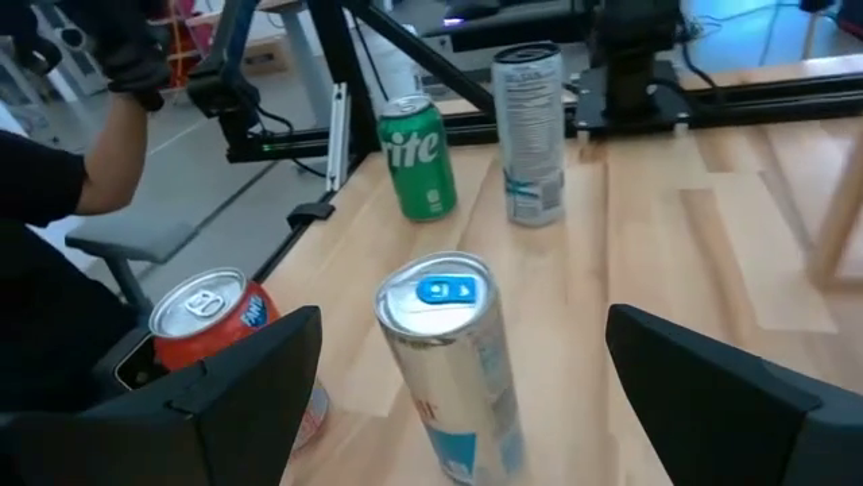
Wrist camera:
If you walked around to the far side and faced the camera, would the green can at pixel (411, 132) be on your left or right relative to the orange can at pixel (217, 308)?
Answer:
left
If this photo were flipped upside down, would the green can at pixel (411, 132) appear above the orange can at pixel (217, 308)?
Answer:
no
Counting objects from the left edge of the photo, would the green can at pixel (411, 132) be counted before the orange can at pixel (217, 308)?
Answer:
no
